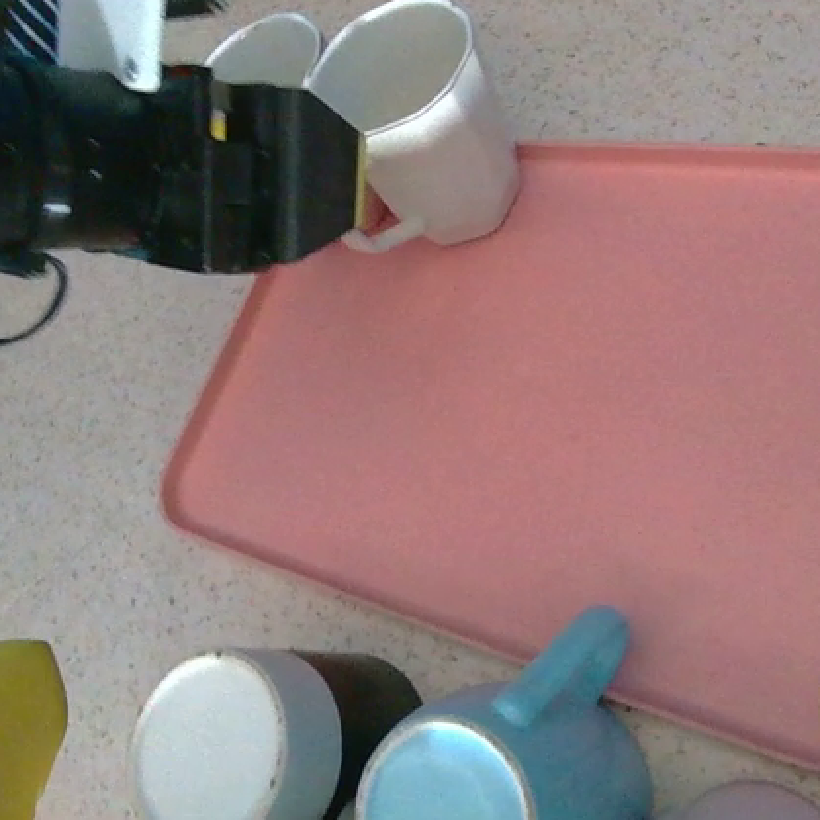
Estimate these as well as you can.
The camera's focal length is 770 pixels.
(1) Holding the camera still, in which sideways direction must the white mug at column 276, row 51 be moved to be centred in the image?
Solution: Right.
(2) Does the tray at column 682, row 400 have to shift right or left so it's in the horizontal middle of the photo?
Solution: Left.
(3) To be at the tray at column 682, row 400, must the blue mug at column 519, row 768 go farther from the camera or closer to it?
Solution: Farther.
